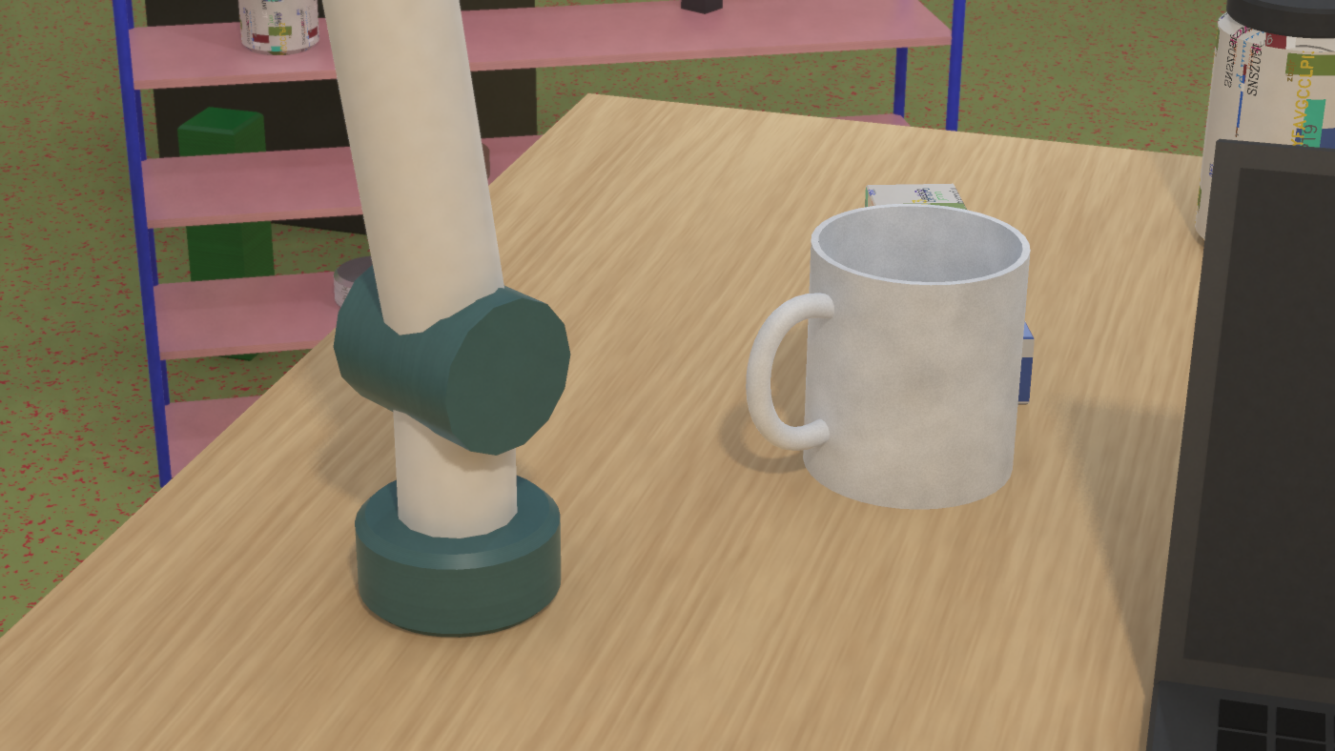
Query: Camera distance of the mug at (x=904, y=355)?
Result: Roughly 903 mm.
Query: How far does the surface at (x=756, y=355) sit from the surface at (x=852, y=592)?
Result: Roughly 103 mm.
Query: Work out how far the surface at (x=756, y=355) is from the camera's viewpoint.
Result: Roughly 905 mm.
